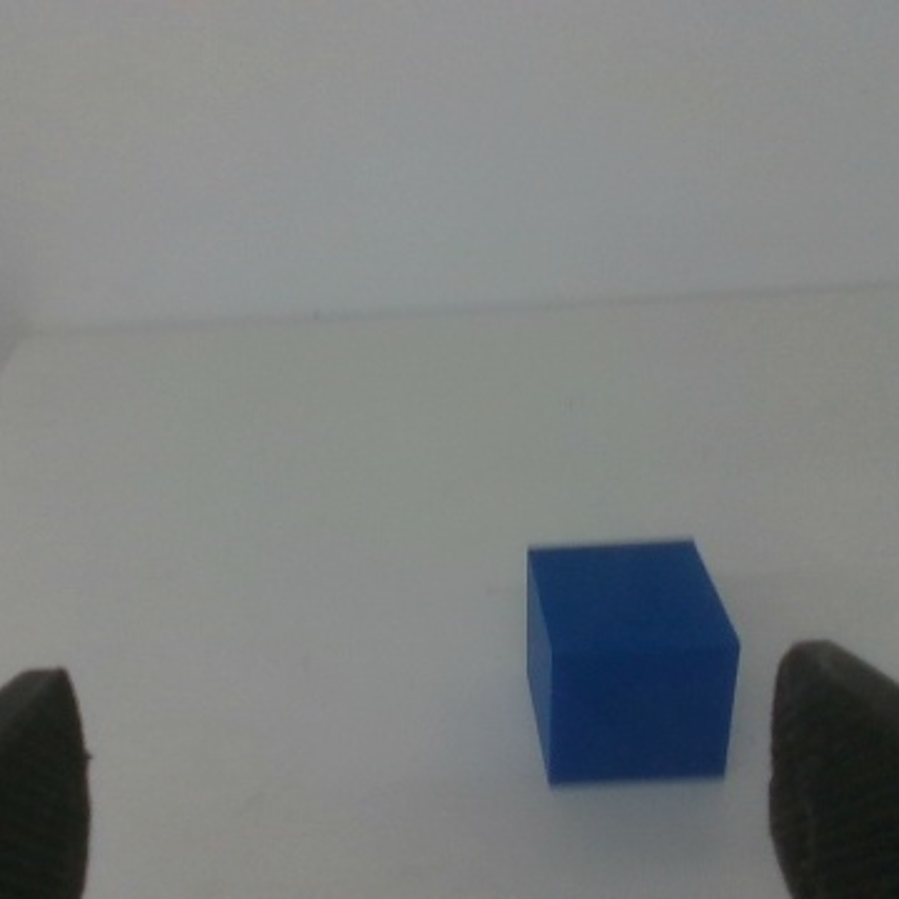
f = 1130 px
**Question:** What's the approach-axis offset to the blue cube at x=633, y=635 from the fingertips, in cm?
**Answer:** The blue cube at x=633, y=635 is 16.1 centimeters ahead.

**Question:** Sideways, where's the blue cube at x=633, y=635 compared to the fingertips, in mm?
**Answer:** It comes to 57 millimeters right.

